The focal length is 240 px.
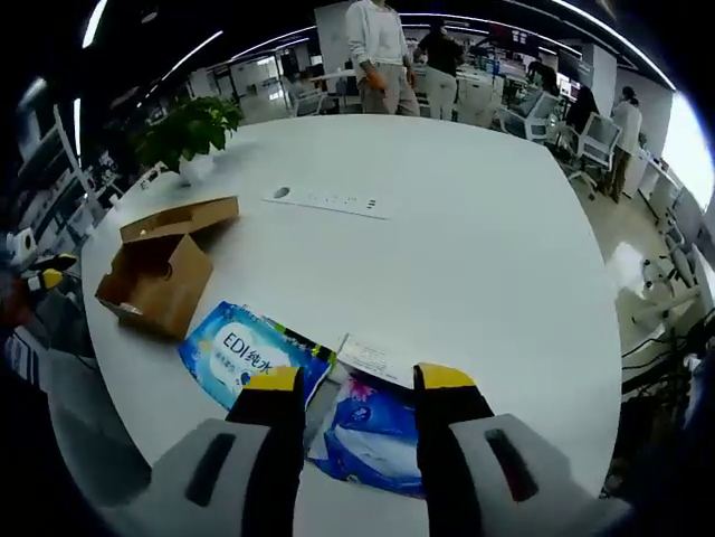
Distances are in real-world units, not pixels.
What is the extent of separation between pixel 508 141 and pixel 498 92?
2.196 m

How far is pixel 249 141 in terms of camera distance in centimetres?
82.6

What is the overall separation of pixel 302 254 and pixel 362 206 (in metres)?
0.145

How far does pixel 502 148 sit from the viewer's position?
0.563m

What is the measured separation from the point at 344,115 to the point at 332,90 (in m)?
3.802

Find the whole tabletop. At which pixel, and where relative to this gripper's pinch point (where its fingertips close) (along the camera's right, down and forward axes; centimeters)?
(480, 235), offset (19.1, -10.3, 22.4)

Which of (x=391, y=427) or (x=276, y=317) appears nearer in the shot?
(x=391, y=427)

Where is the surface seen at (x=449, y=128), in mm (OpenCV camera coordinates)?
(312, -467, 668)

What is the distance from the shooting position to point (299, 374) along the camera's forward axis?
0.098 m

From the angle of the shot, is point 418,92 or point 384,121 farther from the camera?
point 418,92

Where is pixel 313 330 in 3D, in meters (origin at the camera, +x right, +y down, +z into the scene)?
(-0.057, 0.084, 0.286)

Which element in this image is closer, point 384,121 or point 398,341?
point 398,341

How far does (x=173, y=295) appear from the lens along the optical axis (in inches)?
10.41

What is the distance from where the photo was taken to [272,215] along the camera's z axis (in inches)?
17.59

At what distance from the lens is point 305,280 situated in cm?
33.7

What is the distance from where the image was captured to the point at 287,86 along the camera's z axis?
403.6 centimetres

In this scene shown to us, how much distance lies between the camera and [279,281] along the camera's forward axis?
1.119ft

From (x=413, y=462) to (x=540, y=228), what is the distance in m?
0.433
